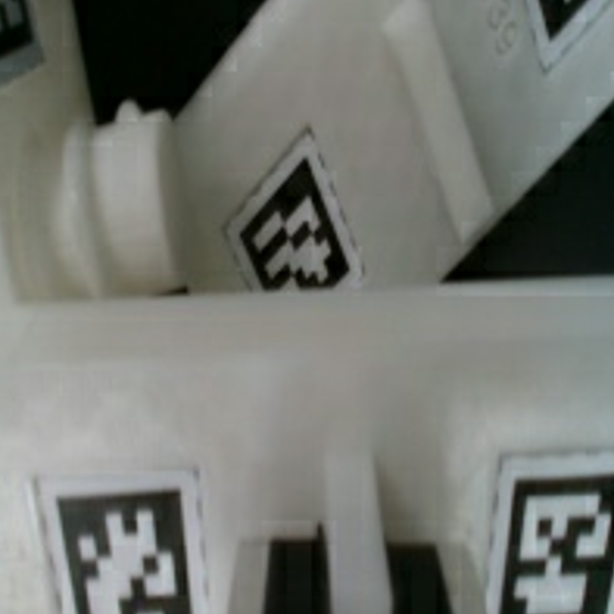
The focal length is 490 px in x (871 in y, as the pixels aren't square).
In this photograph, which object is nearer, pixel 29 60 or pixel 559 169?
pixel 29 60

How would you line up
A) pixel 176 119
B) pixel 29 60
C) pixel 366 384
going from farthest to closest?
pixel 176 119
pixel 29 60
pixel 366 384

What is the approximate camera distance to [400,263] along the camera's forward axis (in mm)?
123

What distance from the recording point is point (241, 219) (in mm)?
121

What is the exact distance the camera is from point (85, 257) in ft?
0.302

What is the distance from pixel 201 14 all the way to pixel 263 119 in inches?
0.87

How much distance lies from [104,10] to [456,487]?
0.101m

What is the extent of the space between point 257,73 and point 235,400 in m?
0.056

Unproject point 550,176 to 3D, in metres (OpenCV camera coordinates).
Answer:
(0.065, -0.020, 0.131)

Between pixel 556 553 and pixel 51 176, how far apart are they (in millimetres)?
96

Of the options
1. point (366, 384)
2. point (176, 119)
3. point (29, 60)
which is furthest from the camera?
point (176, 119)

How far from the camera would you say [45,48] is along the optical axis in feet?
0.319

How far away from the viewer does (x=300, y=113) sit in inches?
4.52

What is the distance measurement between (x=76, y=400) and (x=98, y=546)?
1.5 centimetres

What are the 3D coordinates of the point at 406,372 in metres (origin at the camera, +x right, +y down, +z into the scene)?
(0.015, 0.005, 0.071)

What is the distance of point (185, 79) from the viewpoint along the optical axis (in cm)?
12.4

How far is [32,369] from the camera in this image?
7.1cm

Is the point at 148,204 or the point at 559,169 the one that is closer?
the point at 148,204

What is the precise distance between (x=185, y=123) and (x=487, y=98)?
0.071m

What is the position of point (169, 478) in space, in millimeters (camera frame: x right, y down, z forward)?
(-21, 15, 75)

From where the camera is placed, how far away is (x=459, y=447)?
7.4 centimetres

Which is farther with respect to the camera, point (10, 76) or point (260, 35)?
point (260, 35)

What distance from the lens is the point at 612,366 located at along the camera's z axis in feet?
0.235
